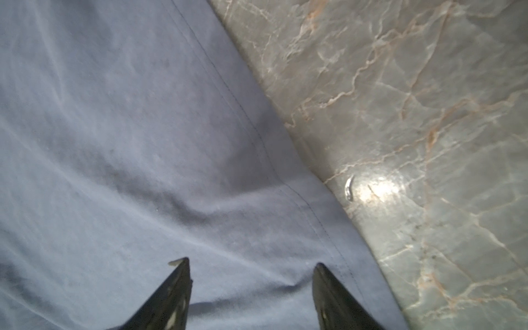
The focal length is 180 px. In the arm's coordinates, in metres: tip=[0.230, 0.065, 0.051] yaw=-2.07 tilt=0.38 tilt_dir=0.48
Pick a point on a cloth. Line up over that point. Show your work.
Cloth: pixel (143, 143)
Where the gripper would land: (269, 224)
Offset right in the image ≈ -0.098 m
Offset up in the image ≈ 0.051 m
Image right, in the arm's axes = (cos(yaw), sin(yaw)) = (cos(-2.07), sin(-2.07)) = (-0.479, -0.878)
Image up, in the arm's axes = (-sin(yaw), cos(yaw)) = (0.878, -0.479)
Move = offset right · image right + offset up · image up = -0.098 · (-0.479, -0.878) + 0.051 · (0.878, -0.479) = (0.092, 0.062) m
Target = tip + move = (0.230, 0.065) + (0.092, 0.062) = (0.322, 0.127) m
Length of the move = √(0.092² + 0.062²) = 0.111 m
Already lined up (within 0.02 m)? 0.111 ≥ 0.02, so no
